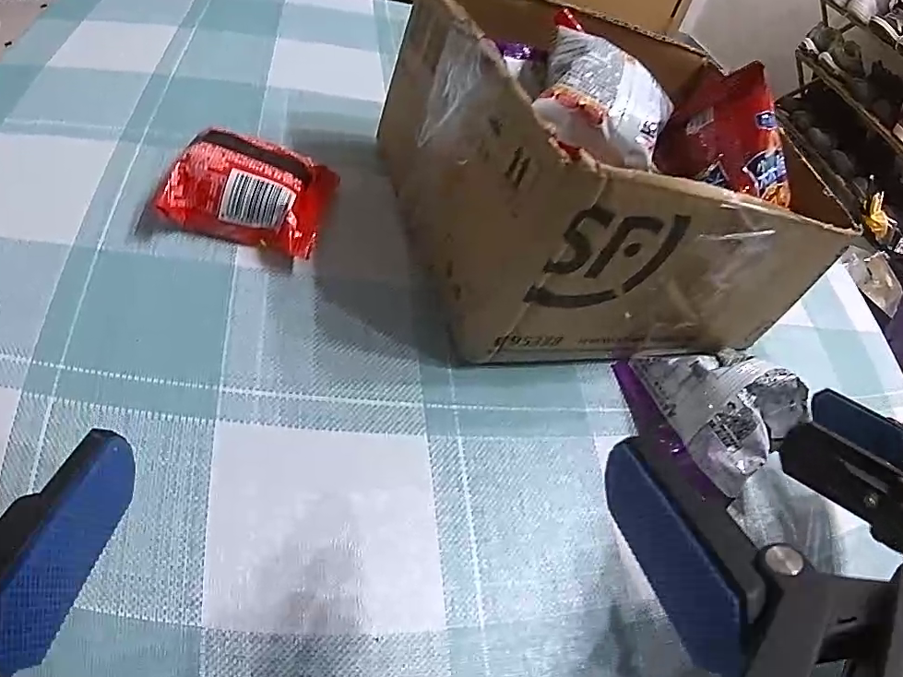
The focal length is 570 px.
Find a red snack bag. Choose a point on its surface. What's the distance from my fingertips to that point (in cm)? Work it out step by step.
Where the fingertips would meet: pixel (370, 421), depth ≈ 13.1 cm
Red snack bag: pixel (233, 186), depth ≈ 25.9 cm
Ahead = object depth - fingertip depth = 25.9 - 13.1 = 12.8 cm
Right of the fingertips ≈ -6.4 cm
Down from the fingertips ≈ -7.5 cm
Distance = √(ahead² + right² + down²) = √(12.8² + (-6.4)² + (-7.5)²) = 16.2 cm
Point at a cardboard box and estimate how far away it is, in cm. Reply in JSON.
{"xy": [556, 257], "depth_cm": 20.1}
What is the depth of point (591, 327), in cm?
24.2
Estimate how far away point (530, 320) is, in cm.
23.0
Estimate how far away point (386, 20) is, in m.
0.503
